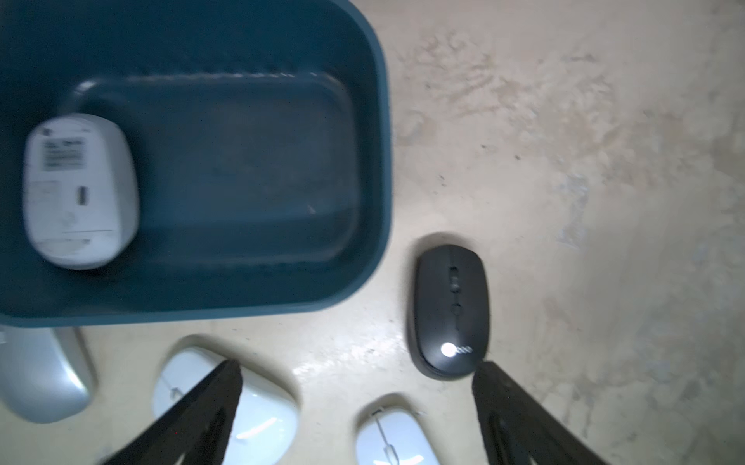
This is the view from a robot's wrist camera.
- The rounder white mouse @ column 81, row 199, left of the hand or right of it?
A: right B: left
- B
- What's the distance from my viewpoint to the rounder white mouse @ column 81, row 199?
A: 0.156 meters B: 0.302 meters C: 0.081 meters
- A
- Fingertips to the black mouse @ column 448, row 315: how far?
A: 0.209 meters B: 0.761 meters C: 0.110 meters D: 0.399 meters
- C
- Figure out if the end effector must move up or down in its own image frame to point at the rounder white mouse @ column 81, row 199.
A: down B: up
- B
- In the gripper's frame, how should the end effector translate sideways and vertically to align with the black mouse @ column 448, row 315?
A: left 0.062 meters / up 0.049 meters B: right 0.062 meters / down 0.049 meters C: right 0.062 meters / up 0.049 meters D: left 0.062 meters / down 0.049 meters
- B
